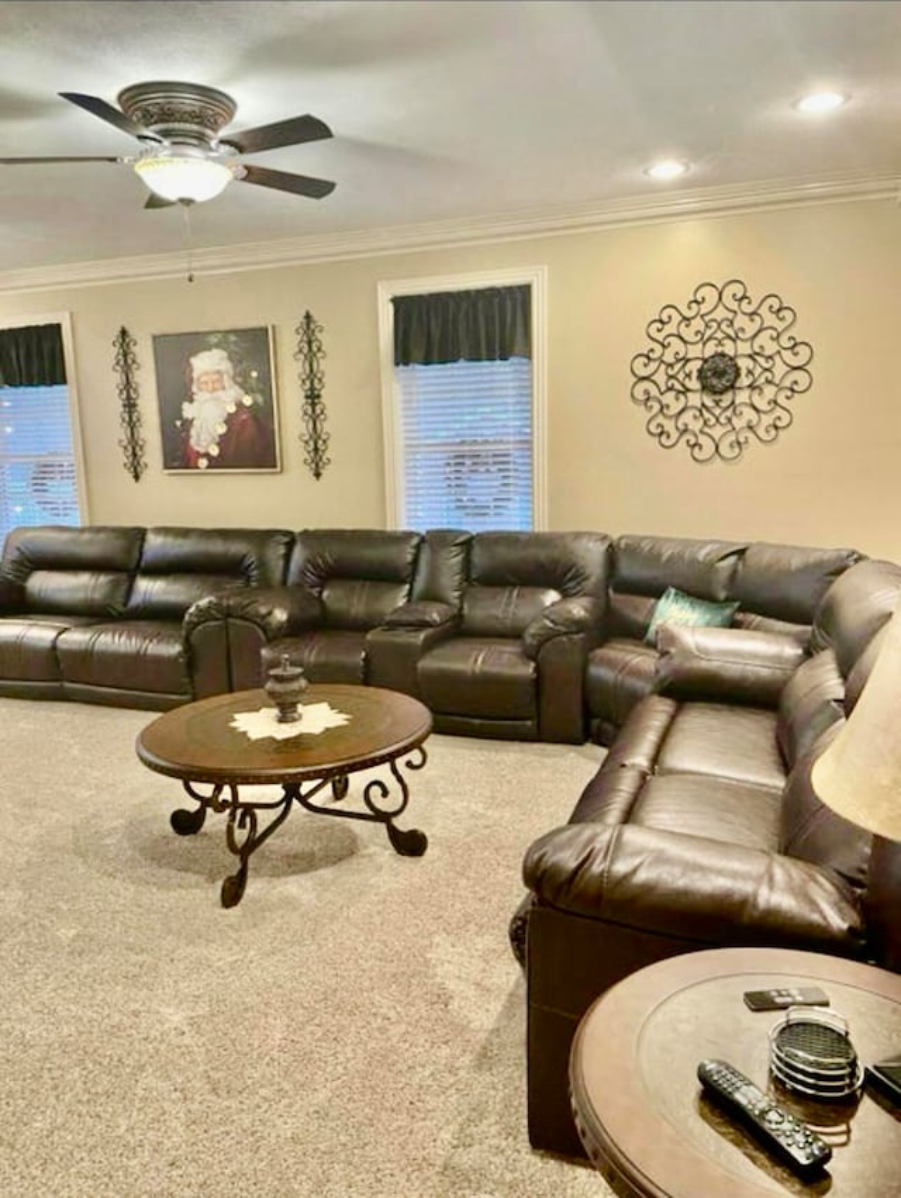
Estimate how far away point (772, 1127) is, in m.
1.088
